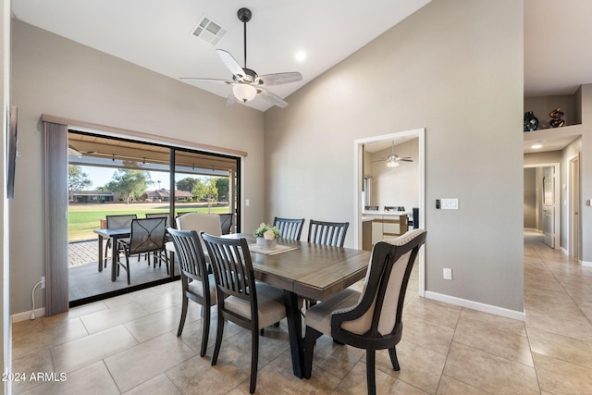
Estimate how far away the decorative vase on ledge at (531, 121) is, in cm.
476.6
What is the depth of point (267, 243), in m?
2.404
